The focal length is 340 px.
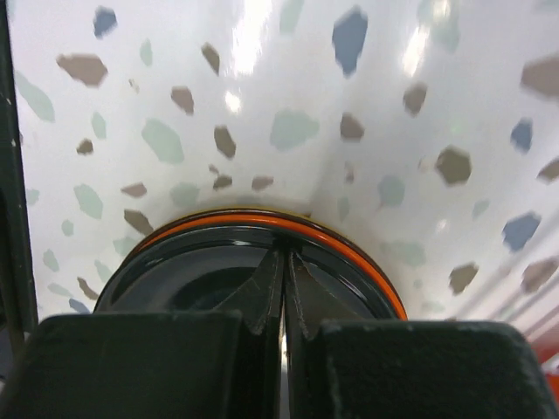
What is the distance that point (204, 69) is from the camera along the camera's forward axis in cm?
12.8

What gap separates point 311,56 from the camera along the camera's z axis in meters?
0.119

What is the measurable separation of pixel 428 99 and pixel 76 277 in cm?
21.1

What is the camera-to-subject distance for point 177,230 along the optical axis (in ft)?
0.506

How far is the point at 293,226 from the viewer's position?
14.6cm

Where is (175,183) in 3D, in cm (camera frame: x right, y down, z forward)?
(-5.0, -1.4, 15.7)

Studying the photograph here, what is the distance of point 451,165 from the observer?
131 mm

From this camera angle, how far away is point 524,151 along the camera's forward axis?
0.124 m

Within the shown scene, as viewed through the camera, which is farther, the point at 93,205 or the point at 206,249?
the point at 93,205

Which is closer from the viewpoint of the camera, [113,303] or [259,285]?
[259,285]

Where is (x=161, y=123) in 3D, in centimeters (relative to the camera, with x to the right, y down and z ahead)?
(-5.2, -3.8, 14.2)

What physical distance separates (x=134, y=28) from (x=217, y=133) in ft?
0.155

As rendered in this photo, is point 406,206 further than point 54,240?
No

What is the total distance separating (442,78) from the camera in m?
0.116

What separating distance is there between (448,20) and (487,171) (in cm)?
5.6

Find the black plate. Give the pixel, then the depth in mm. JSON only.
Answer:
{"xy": [191, 279], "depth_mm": 164}

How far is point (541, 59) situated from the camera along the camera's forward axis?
108 mm

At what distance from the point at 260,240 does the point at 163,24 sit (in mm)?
89
